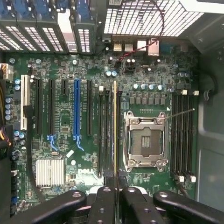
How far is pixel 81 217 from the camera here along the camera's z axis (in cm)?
9.5

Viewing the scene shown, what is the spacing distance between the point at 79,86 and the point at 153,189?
214 mm

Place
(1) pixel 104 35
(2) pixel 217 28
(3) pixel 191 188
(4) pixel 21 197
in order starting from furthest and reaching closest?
(3) pixel 191 188, (4) pixel 21 197, (1) pixel 104 35, (2) pixel 217 28

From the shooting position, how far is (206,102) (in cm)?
30.9

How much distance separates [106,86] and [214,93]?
168 mm

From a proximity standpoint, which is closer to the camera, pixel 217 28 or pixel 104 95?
pixel 217 28

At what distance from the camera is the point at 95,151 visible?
306 mm

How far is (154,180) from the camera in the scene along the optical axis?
0.316 m

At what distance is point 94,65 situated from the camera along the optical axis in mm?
305

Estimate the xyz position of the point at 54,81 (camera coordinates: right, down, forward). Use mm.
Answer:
(-93, -48, 293)

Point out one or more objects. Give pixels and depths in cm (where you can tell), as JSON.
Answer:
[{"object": "empty processor socket", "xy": [145, 140], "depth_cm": 31.2}, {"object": "ram", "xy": [115, 130]}]

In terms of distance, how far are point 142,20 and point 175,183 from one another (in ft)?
0.823

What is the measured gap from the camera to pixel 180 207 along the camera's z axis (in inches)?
3.57

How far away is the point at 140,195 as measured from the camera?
0.337 feet

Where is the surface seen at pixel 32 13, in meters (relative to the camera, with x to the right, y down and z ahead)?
(-0.082, -0.101, 0.186)

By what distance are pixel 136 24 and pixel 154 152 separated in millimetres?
201

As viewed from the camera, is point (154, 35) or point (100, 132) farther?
point (100, 132)

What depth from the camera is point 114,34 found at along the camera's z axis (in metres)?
0.271
